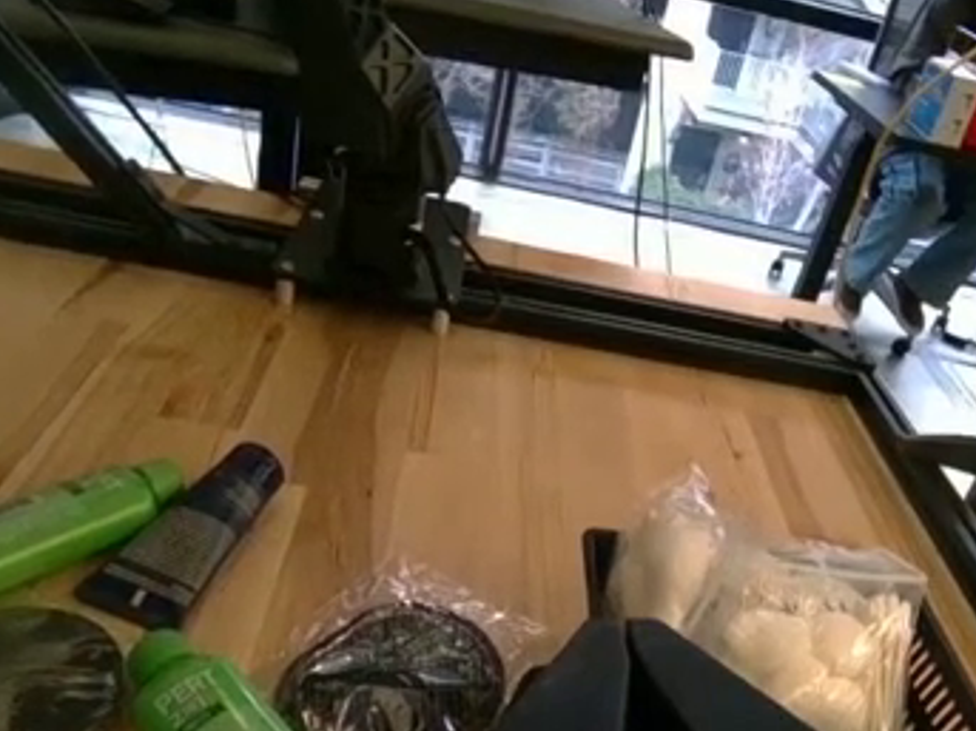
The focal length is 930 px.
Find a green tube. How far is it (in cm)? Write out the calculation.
Location: (32, 536)
Endpoints: (48, 489), (76, 561)
Apparent size = √((76 − 48)² + (561 − 489)²) = 77 px
True size ≈ 3.3 cm
Distance from the camera = focal length × true size / apparent size = 930 × 3.3 / 77 = 39.9 cm
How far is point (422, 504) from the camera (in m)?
0.476
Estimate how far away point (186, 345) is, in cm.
55.4
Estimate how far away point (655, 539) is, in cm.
35.1
